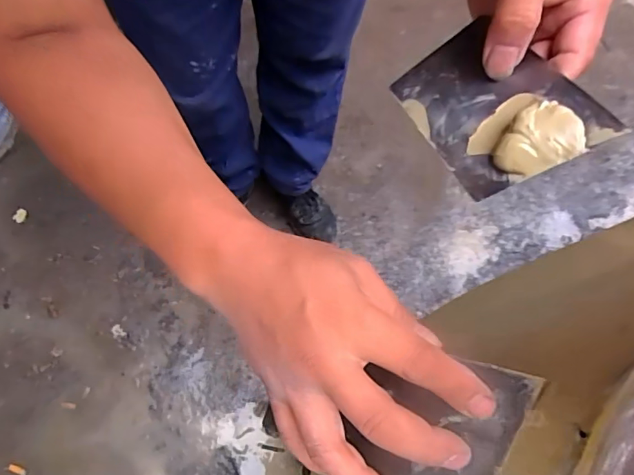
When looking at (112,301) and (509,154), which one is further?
(112,301)

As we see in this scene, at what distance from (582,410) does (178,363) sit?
89.3 centimetres

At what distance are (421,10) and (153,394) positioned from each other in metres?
1.286

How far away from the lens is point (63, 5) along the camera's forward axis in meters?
0.267

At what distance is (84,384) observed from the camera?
3.107 feet

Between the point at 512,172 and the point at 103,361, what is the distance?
96.1cm

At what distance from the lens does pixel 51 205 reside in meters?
1.080

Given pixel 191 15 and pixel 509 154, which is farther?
pixel 191 15

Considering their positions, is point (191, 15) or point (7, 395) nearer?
point (191, 15)

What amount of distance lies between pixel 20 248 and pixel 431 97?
1077 mm

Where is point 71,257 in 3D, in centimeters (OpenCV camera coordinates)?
(-58.9, 4.7, 104.3)

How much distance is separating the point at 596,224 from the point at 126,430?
3.925 feet

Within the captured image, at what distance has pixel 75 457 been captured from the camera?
89.5cm

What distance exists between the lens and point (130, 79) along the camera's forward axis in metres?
0.298

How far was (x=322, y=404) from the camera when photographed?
235 mm

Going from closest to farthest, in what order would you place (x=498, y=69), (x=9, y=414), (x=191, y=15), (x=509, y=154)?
(x=509, y=154) → (x=498, y=69) → (x=191, y=15) → (x=9, y=414)

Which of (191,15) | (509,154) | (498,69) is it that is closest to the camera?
(509,154)

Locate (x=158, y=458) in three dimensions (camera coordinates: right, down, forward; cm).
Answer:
(-33.9, 47.2, 92.3)

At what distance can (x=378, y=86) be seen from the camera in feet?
4.423

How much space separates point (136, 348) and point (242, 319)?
2.773 feet

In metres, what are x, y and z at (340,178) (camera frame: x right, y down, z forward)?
(0.049, -0.143, 1.217)

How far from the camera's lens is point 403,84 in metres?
0.359

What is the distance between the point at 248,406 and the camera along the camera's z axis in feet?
3.211
